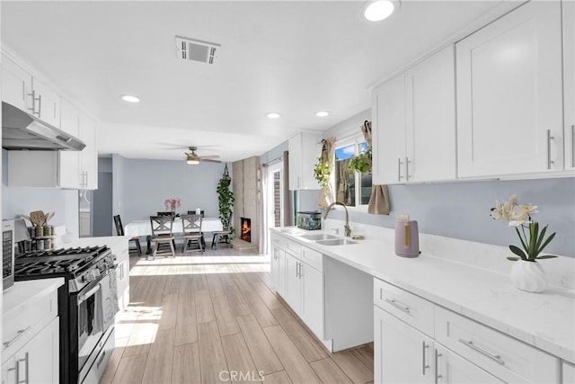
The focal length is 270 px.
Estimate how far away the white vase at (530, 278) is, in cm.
132.0
